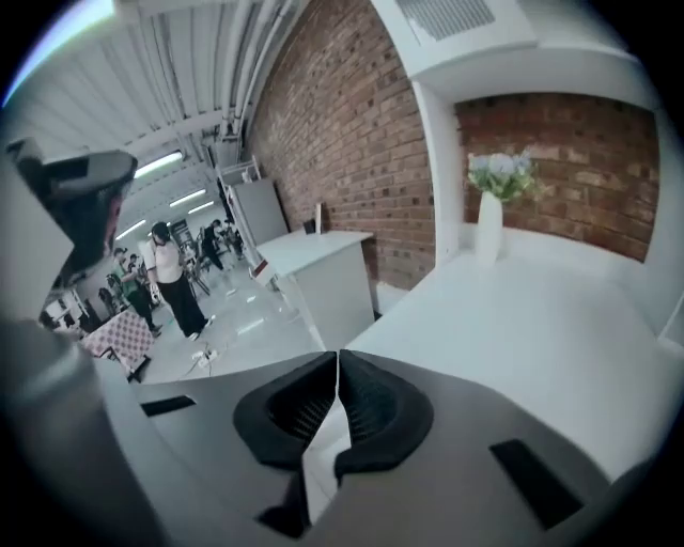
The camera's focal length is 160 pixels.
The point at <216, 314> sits 1.9 m from the camera.
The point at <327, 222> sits 1.4 m from the camera.
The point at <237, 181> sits 2.2 m from the camera.
